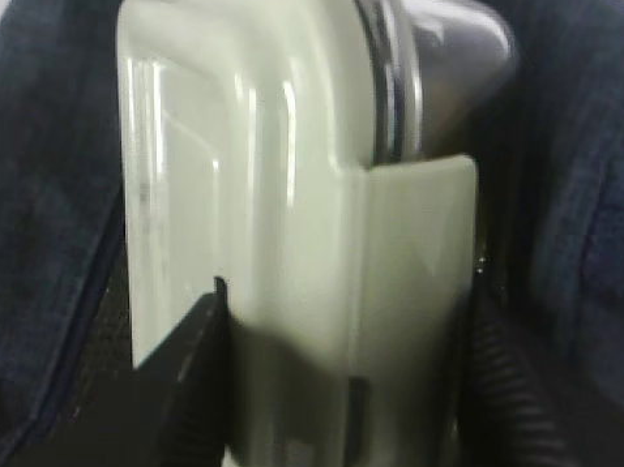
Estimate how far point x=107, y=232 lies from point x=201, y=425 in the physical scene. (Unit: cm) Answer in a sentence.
I'd say 10.2 cm.
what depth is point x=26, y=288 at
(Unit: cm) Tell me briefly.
18.4 cm, roughly.
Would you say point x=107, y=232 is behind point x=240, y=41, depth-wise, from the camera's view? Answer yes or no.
Yes.
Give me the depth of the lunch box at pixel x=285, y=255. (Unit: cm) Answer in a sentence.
It's roughly 9.7 cm from the lens.
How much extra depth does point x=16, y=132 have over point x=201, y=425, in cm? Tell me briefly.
About 8.0 cm further away.
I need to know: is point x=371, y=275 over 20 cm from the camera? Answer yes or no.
No.
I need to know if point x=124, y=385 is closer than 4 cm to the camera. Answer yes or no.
No.
